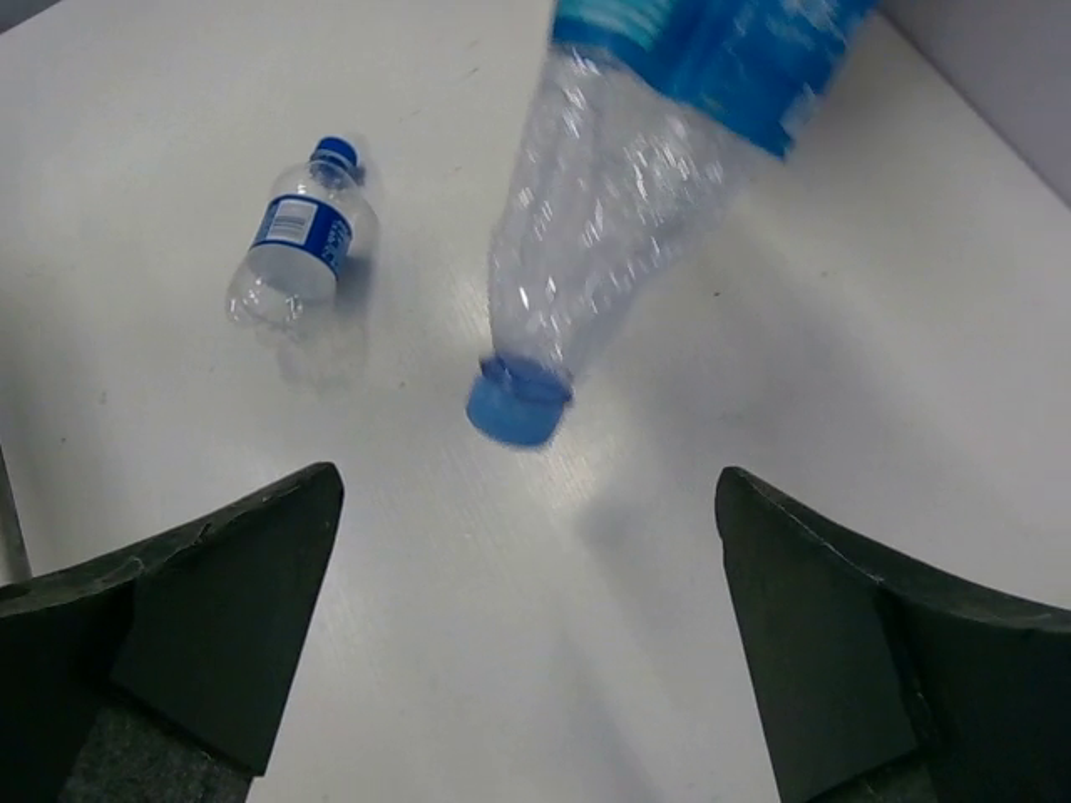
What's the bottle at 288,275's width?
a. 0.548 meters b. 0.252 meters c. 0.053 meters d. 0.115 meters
c

